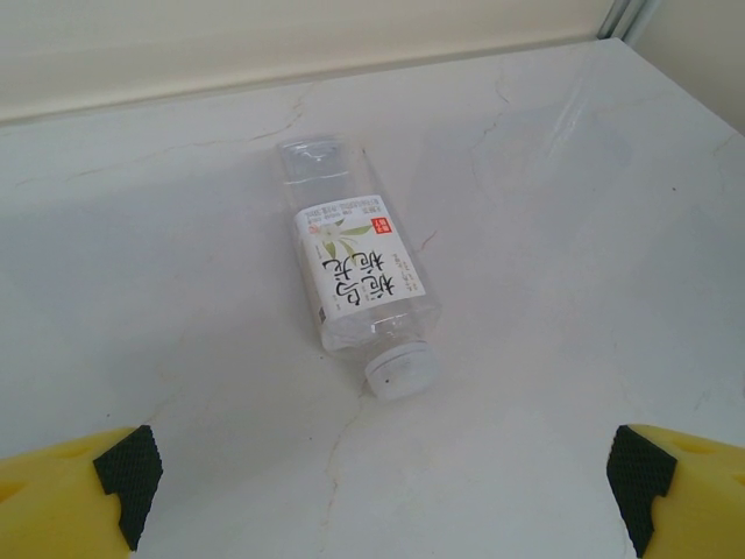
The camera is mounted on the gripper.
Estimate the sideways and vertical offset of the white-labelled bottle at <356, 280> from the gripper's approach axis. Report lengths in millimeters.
In the gripper's own frame, pointing the fingers straight at the white-labelled bottle at <356, 280> calls for a shift of 12 mm to the left and 44 mm down.
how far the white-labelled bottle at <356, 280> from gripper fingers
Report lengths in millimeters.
From the fingertips, the distance to the white-labelled bottle at <356, 280> comes to 176 mm.
